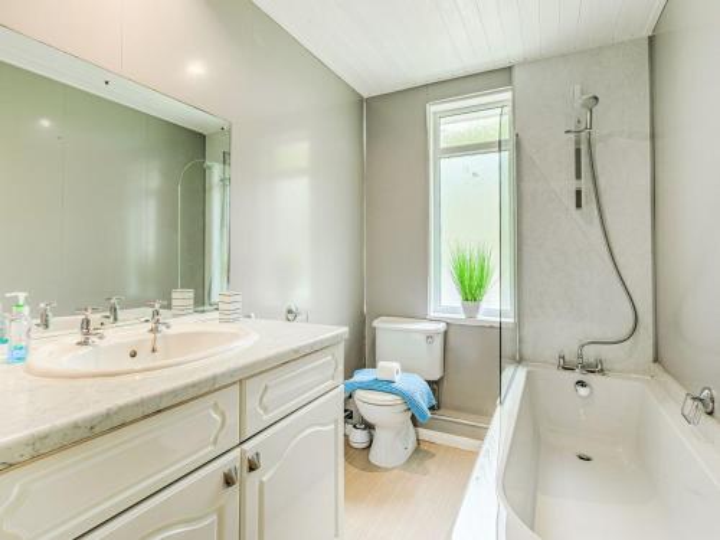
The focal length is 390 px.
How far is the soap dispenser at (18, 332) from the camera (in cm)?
94.0
